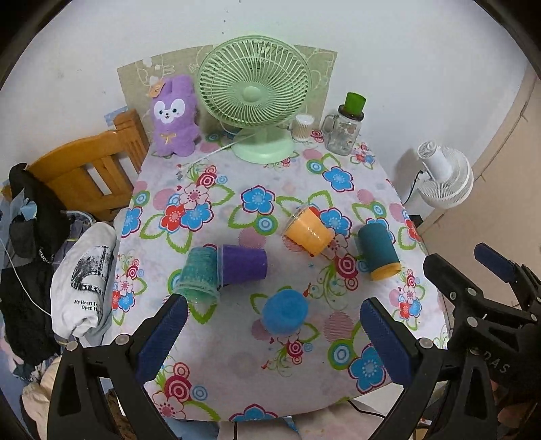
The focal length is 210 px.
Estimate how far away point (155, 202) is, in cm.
43.2
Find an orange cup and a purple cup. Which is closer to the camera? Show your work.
Orange cup: pixel (307, 232), depth ~ 35.6 cm
Purple cup: pixel (243, 264), depth ~ 31.6 cm
Depths: 31.6 < 35.6
Answer: purple cup
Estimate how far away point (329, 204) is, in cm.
46.2
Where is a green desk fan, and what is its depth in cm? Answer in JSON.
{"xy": [255, 98], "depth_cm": 31.2}
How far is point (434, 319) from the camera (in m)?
0.335
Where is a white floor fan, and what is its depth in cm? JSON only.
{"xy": [443, 176], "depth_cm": 58.7}
